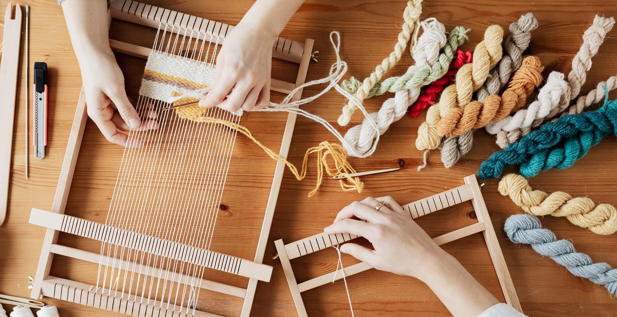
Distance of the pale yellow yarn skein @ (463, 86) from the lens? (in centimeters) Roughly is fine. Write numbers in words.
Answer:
Seventy-one centimetres
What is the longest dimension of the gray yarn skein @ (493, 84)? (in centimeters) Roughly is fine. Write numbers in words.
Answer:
Twenty-four centimetres
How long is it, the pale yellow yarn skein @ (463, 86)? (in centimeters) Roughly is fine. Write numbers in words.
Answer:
Twenty centimetres
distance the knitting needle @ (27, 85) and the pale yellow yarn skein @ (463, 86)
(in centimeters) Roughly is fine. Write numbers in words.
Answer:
Sixty-one centimetres
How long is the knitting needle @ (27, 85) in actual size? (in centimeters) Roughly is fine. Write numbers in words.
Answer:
Twenty-five centimetres
